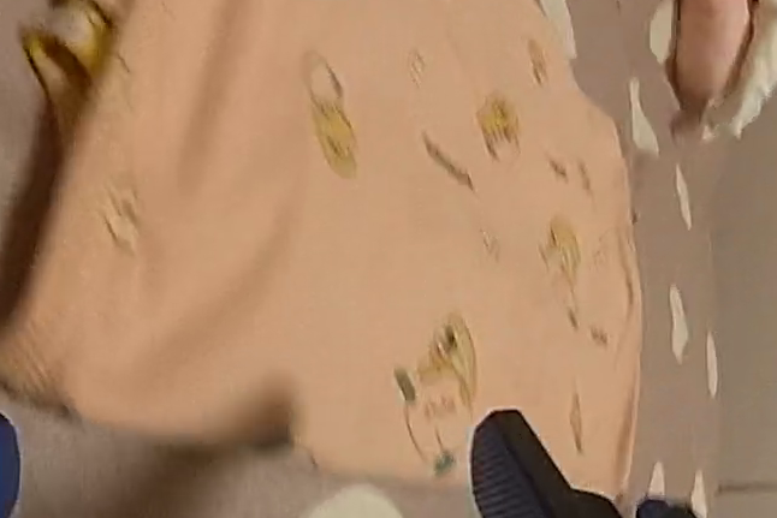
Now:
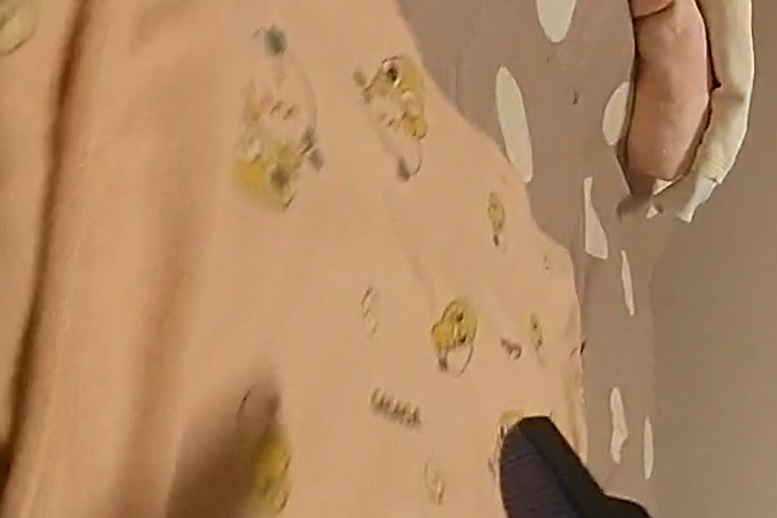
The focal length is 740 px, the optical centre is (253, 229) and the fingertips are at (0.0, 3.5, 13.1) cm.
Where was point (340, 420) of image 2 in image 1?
[396, 136]
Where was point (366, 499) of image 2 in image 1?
[424, 215]
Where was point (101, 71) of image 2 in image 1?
out of view
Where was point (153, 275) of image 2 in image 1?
out of view
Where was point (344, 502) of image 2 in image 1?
[404, 206]
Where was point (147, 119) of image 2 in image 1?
out of view
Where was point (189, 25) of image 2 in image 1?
out of view
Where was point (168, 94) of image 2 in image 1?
out of view
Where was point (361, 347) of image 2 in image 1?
[411, 91]
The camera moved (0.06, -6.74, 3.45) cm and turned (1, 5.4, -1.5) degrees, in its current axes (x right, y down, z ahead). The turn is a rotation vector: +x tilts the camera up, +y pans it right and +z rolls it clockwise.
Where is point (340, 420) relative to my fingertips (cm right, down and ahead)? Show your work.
In image 1: (396, 136)
Lens distortion: small
Corrected for the turn = (396, 136) rotated by (-1, -5.4, 1.5) degrees = (327, 153)
Disparity in y = 153 - 420 = -267 px
Pixels from centre = 153 - 229 = -76 px
Depth = (focal length * move down - pixels from centre * move ahead) / disparity = (740 * (-6.74) - (-76) * 3.45) / (-267) = (-4987.6 - (-262.2)) / (-267) = -4725.4 / (-267) = 17.7 cm
Right of the camera = (x - centre x) * depth / focal length = (340 - 253) * 17.7 / 740 = 2.1 cm
Down from the camera = (y - centre y) * depth / focal length = (420 - 229) * 17.7 / 740 = 4.6 cm
From the fingertips = (right, down, depth) - fingertips = (2.1, 4.6, 17.7) - (0.0, 3.5, 13.1) = (2.1, 1.1, 4.6) cm
Would closing now pinch that exact spot? no
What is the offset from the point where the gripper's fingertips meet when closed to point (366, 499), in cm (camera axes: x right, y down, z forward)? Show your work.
In image 1: (424, 215)
Lens distortion: large, but it mostly cancels out here
Corrected for the turn = (424, 215) rotated by (-1, -5.4, 1.5) degrees = (352, 232)
Disparity in y = 232 - 499 = -267 px
Pixels from centre = 232 - 229 = 3 px
Depth = (focal length * move down - pixels from centre * move ahead) / disparity = (740 * (-6.74) - 3 * 3.45) / (-267) = (-4987.6 - 10.35) / (-267) = -4997.95 / (-267) = 18.7 cm
Right of the camera ~ 3.0 cm
Down from the camera ~ 7.2 cm
From the fingertips = (right, down, depth) - fingertips = (3.0, 7.2, 18.7) - (0.0, 3.5, 13.1) = (3.0, 3.7, 5.6) cm
Would closing now pinch that exact spot? no
